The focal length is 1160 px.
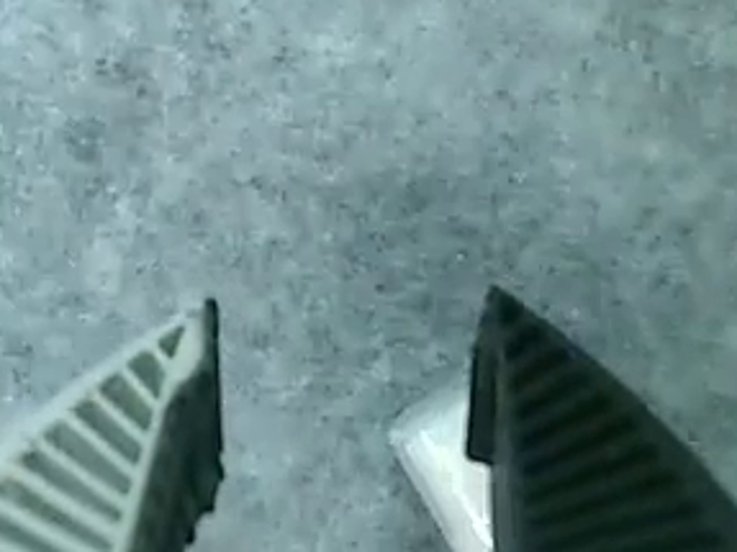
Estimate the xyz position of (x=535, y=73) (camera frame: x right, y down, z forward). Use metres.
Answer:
(0.026, -0.031, 0.176)

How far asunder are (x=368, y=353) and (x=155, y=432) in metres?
0.070

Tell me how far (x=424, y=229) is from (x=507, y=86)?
1.00 inches

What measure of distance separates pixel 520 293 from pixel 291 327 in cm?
3.5

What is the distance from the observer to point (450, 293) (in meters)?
0.177

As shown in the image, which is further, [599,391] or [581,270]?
[581,270]

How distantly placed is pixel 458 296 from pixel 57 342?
0.206 feet

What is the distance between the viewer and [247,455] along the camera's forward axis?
0.592ft

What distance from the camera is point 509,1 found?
175 mm

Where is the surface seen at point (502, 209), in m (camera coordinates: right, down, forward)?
(0.020, -0.010, 0.176)

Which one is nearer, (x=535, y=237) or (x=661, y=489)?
(x=661, y=489)

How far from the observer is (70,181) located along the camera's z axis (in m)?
0.181

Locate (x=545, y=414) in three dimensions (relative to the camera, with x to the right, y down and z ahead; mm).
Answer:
(17, 14, 115)

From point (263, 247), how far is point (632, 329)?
5.8 centimetres

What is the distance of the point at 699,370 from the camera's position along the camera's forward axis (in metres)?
0.175

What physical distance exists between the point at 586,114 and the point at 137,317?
76 millimetres

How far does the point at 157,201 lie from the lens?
0.180 m

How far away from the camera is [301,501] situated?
0.591ft

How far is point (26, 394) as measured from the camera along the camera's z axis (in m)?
0.182

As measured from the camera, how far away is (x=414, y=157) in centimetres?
17.7
